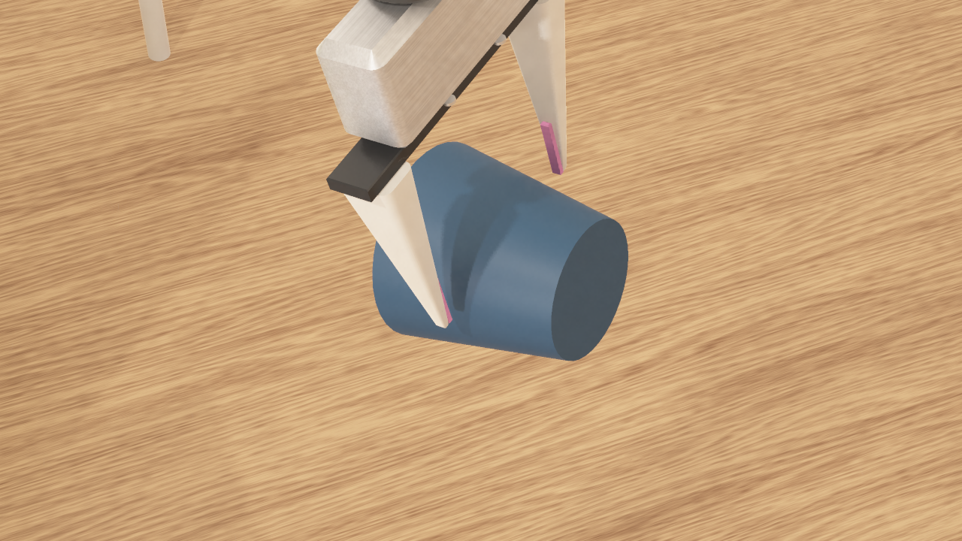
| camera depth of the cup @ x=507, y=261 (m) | 0.634 |
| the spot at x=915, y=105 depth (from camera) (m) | 2.057 |
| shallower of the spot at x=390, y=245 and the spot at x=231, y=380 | spot at x=390, y=245 |
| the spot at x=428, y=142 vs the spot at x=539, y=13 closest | spot at x=539, y=13 |
